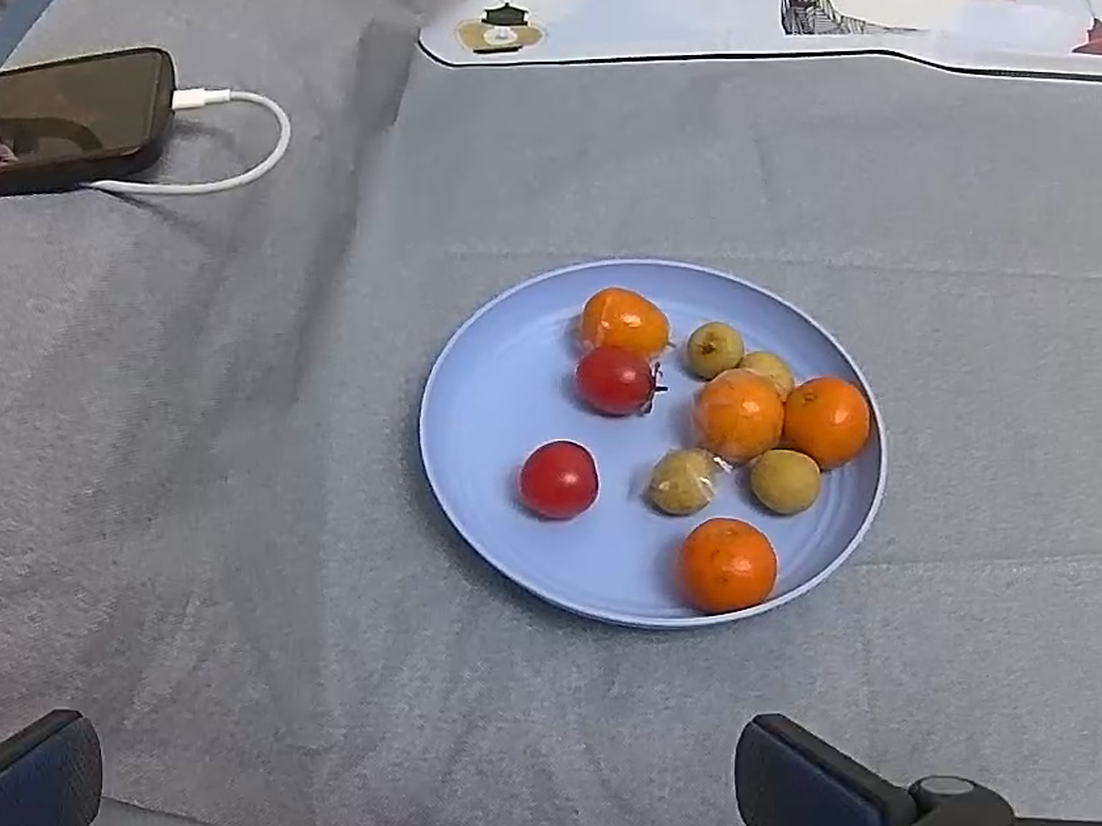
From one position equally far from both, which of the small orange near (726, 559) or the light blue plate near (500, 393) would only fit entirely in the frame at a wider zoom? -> The light blue plate.
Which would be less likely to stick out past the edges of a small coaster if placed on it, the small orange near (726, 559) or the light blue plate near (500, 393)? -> The small orange.
